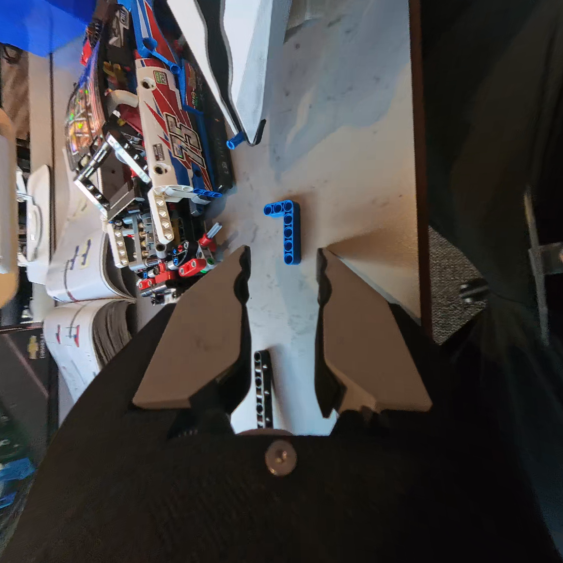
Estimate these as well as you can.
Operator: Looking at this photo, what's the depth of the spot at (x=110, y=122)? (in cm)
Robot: Approximately 18.4 cm.
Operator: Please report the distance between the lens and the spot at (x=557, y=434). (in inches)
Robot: 5.6 in.
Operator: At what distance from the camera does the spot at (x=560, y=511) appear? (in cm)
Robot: 14.8 cm.
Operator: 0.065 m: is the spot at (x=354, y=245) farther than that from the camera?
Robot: Yes.
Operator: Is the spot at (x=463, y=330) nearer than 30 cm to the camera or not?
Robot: Yes.
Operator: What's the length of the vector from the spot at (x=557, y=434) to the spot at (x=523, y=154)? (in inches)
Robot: About 6.1 in apart.
